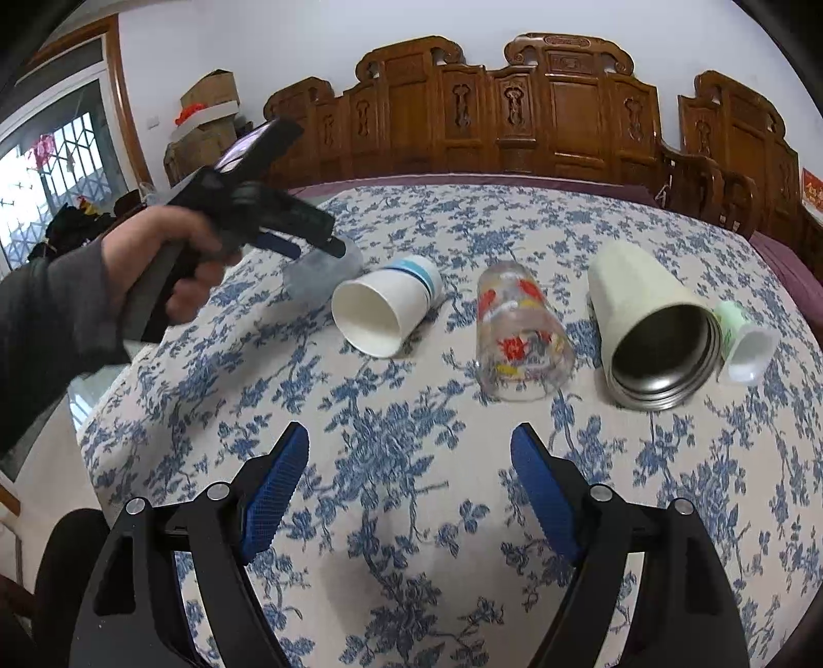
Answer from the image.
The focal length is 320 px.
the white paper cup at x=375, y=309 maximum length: 101 mm
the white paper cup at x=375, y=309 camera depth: 248 mm
